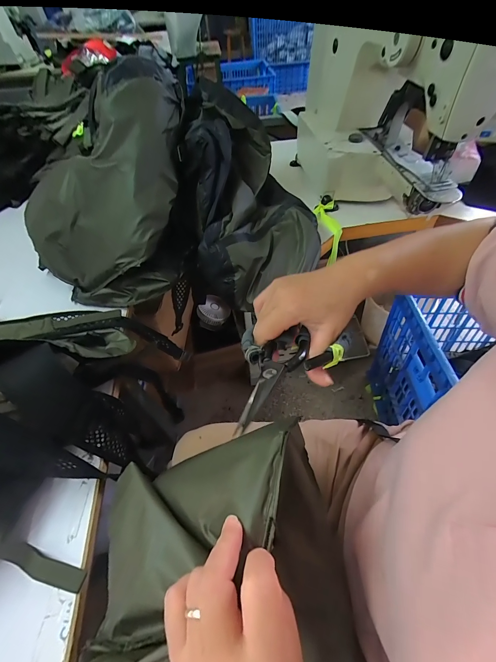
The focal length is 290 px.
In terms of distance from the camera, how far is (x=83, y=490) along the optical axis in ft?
1.294

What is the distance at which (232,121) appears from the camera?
1.891ft

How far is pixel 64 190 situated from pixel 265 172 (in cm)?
38.8

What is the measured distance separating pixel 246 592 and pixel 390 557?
0.181 m

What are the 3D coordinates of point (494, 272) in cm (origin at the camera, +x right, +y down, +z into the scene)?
(23.8, -5.6, 27.7)

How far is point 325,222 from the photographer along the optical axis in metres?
0.668

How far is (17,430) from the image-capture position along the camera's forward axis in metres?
0.335

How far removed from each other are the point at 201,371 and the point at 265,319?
2.893 ft

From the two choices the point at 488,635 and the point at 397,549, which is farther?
the point at 397,549

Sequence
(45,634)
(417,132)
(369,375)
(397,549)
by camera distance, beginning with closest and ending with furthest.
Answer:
1. (397,549)
2. (45,634)
3. (417,132)
4. (369,375)

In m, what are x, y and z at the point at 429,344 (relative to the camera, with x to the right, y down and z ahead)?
(0.499, 0.037, 0.791)

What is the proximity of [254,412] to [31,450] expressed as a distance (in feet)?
0.992

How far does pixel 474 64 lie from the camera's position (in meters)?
0.374

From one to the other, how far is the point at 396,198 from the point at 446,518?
2.225ft

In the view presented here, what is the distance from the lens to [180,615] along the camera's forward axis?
17.2 centimetres

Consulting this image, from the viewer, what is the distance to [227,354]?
1124mm

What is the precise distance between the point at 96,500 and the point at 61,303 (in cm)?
39.9

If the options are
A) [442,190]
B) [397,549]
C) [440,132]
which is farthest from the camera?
[442,190]

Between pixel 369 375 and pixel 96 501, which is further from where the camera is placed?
pixel 369 375

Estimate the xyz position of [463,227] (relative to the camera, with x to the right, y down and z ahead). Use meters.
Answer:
(0.250, -0.120, 0.334)

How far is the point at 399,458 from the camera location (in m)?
0.286

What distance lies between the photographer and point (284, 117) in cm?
122.0

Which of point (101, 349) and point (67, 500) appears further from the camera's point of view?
point (101, 349)
